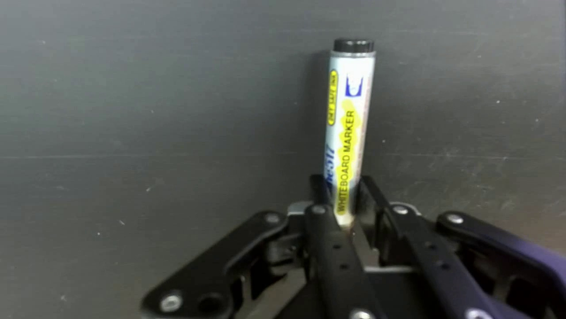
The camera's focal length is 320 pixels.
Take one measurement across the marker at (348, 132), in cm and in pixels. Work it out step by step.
Actual span: about 1.8 cm
Endpoints: (326, 130), (364, 134)
Apparent span = sqrt((364 - 326)^2 + (134 - 130)^2) = 38 px
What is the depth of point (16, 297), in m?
0.222
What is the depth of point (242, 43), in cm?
15.8
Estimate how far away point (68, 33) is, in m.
0.151
